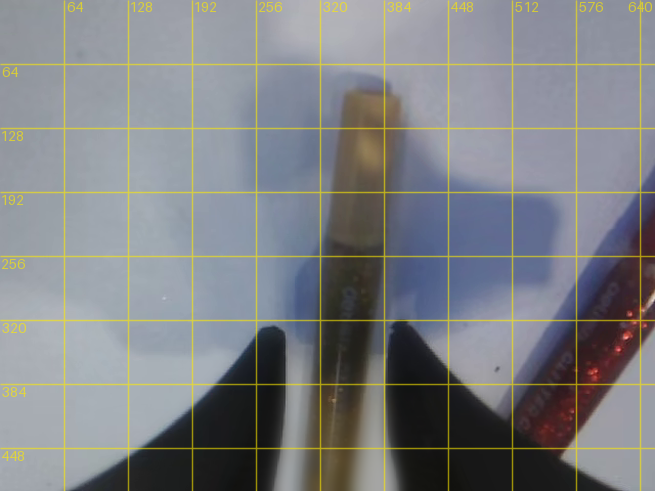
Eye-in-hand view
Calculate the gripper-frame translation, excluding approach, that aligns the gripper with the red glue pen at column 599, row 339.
6.1 cm to the right, 0.6 cm up
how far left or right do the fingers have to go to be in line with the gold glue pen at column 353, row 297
0.4 cm to the right
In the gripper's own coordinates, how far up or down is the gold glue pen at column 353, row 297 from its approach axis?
1.6 cm up
